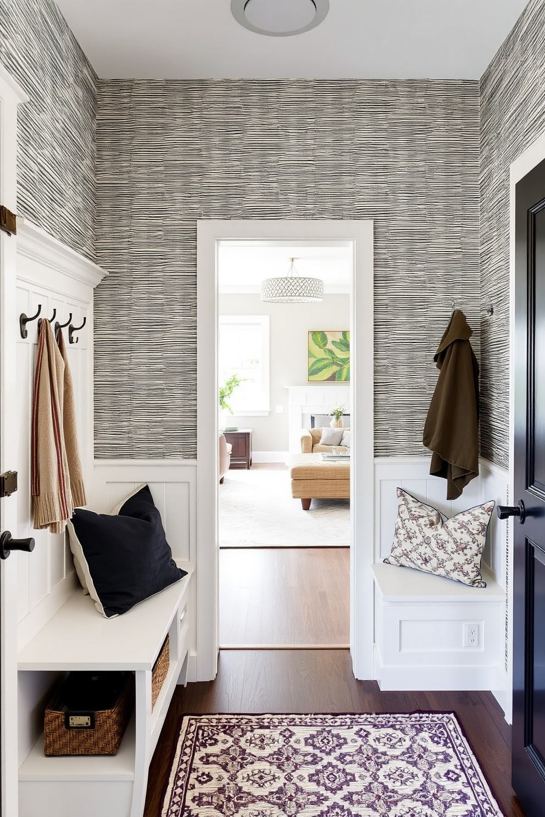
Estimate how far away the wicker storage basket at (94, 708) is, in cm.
184.9
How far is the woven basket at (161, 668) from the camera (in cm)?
213.5
